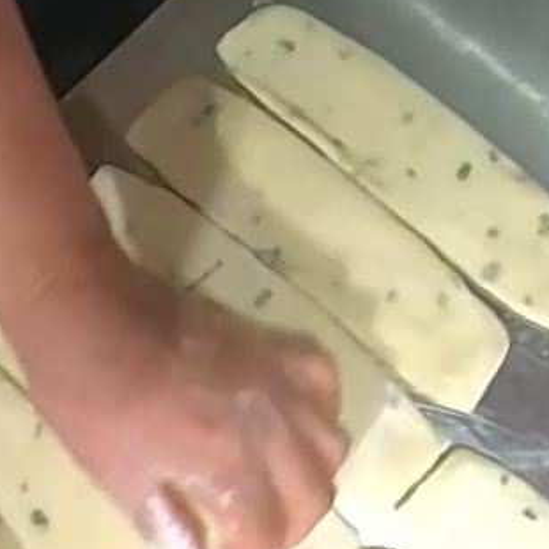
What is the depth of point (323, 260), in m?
0.465
